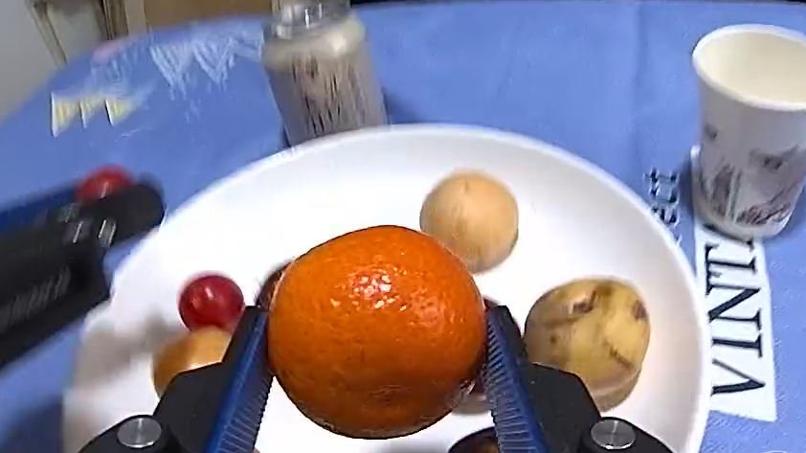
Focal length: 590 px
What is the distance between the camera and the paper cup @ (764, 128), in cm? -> 20 cm.
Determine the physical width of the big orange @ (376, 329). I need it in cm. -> 4 cm.
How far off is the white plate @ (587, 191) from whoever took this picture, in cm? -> 26 cm.
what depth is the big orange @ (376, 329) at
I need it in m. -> 0.10 m.
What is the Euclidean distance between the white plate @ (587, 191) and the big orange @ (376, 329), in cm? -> 18 cm.
